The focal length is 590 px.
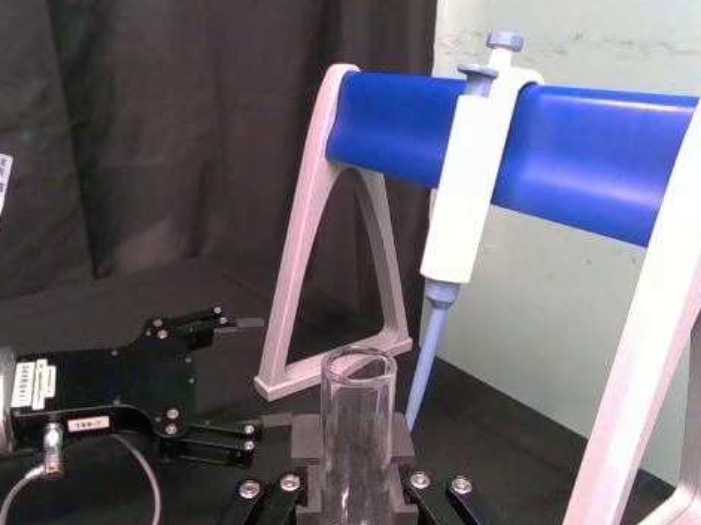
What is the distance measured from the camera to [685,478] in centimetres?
39.5

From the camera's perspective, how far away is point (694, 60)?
62.3 centimetres

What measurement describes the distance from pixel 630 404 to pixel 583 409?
24.81 inches

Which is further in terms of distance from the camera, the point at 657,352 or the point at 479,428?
the point at 479,428

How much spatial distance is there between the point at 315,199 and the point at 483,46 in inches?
17.99

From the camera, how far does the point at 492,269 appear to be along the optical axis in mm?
907

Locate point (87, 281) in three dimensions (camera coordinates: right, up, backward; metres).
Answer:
(-0.338, -0.024, -0.730)

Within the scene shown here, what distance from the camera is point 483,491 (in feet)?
1.426

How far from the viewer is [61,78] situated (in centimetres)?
62.6

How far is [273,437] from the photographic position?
46.8cm

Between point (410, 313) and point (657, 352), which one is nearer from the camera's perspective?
point (657, 352)

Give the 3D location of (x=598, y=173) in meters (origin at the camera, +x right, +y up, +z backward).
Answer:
(0.122, 0.044, -0.298)

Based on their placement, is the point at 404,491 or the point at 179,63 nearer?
the point at 404,491

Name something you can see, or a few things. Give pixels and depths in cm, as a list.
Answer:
- test tube [361,436]: 13.8 cm

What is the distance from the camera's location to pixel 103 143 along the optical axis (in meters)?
0.684

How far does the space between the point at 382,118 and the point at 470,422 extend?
26.4 centimetres

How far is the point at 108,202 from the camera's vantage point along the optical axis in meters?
0.715

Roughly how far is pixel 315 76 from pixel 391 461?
2.346 ft
